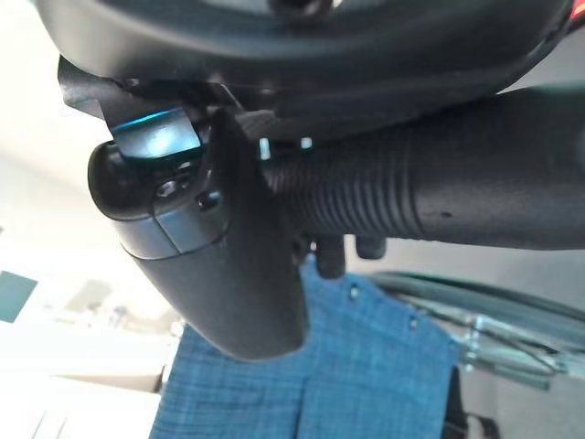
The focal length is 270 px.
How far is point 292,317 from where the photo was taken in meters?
0.08

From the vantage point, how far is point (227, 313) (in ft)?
0.23

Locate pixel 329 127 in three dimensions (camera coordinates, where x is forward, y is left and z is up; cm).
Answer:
(6.8, -1.0, 2.5)

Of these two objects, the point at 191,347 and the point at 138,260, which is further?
the point at 191,347

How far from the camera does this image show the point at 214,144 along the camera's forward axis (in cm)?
5.6

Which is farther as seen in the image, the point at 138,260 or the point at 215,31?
the point at 138,260

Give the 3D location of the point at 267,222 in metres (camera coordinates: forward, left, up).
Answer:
(0.068, 0.006, 0.001)

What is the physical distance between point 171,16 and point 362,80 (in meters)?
0.03

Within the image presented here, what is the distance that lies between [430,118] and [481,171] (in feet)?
0.05

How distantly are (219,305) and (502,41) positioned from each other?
0.246 ft

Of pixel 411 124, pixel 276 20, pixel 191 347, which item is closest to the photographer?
pixel 276 20

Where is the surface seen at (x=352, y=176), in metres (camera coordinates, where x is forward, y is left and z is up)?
(0.066, -0.015, 0.012)

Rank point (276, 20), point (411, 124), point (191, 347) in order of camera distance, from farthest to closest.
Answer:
point (191, 347), point (411, 124), point (276, 20)

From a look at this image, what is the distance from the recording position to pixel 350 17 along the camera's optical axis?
0.04 meters

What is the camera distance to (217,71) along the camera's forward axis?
0.152 ft

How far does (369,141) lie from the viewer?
65 mm

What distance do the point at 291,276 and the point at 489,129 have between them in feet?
0.19

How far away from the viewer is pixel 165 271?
6.1 cm

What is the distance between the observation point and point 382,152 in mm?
62

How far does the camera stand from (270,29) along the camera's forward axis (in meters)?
0.04

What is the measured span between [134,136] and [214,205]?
0.02m

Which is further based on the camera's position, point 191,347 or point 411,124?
point 191,347
